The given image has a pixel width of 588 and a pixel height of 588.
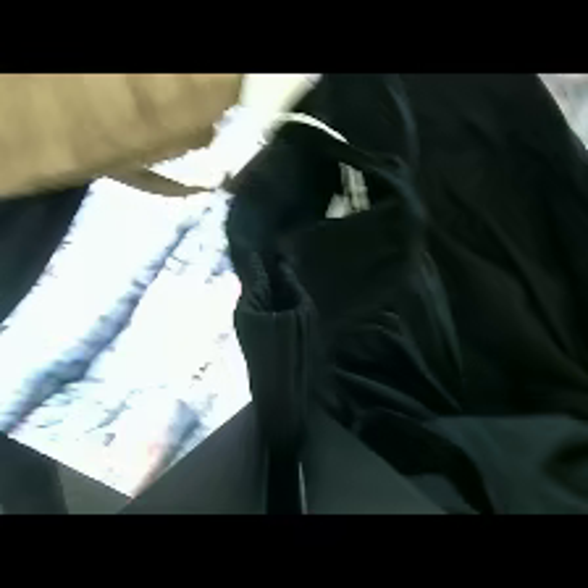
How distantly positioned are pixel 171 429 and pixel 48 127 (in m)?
0.151

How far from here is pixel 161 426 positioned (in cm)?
30.9

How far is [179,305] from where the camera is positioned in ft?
1.031

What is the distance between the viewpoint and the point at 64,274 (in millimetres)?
294

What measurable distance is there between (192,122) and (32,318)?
0.117 meters

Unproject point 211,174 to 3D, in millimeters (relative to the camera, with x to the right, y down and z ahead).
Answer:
(-31, -65, 315)

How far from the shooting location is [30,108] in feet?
0.781

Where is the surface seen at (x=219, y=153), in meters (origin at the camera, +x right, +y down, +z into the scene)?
(-0.027, -0.075, 0.314)

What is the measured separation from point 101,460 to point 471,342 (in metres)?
0.201

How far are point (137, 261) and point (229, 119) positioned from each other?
84mm

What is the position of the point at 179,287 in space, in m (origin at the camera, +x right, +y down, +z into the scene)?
(-0.047, -0.009, 0.314)

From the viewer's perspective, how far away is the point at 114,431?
0.303m

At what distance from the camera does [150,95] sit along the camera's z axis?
10.50 inches

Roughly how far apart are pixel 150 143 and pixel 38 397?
5.03 inches

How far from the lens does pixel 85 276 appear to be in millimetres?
299

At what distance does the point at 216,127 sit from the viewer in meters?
0.317

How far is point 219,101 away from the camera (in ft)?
0.976

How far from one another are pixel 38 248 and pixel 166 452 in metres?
0.115
